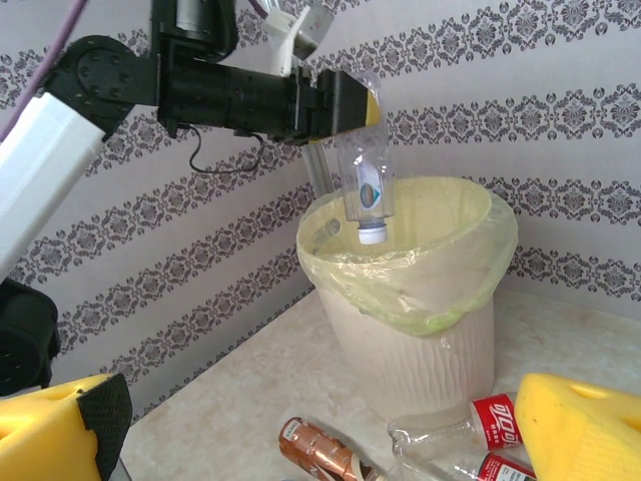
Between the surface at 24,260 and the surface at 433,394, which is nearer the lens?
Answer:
The surface at 433,394.
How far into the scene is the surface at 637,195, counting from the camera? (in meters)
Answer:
Around 0.557 meters.
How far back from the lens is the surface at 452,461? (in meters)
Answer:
Around 0.509 meters.
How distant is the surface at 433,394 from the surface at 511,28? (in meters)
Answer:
Around 0.534 meters.
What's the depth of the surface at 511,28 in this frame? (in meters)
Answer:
Around 0.570 meters.
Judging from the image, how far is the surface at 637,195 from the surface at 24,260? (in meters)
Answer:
Around 0.950 meters.
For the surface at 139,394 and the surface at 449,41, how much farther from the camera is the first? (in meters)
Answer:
Around 0.163 meters.
